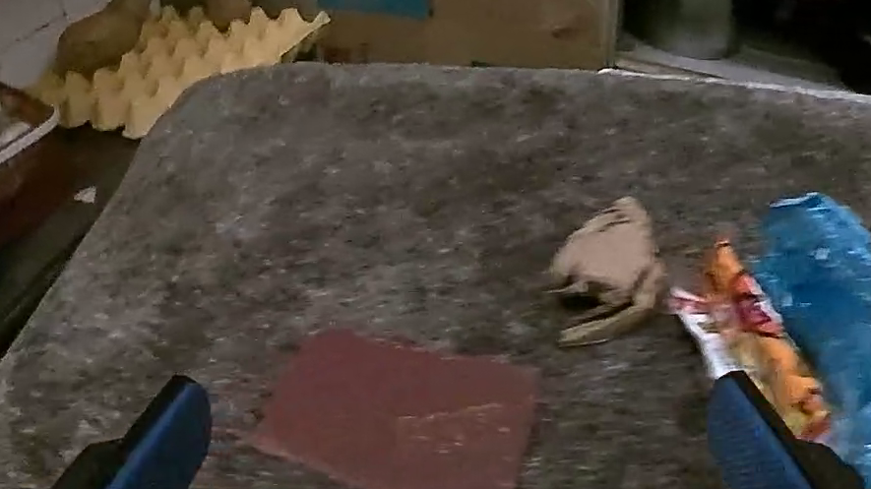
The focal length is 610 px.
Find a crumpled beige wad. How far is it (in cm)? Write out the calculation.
Location: (603, 263)
Edges: (586, 220), (621, 334)
Span in pixels = √((621 − 586)² + (334 − 220)²) = 119 px
Real span ≈ 4.5 cm
Depth = focal length × real span ÷ span in pixels = 610 × 4.5 ÷ 119 = 23.1 cm
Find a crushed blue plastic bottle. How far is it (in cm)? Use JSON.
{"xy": [848, 332], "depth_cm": 16.0}
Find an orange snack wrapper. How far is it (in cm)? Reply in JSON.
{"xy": [745, 337], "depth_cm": 19.3}
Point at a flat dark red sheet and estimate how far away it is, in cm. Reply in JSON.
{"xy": [401, 430], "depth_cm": 19.0}
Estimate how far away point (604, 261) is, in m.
0.213
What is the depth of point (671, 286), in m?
0.246
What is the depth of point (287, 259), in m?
0.261
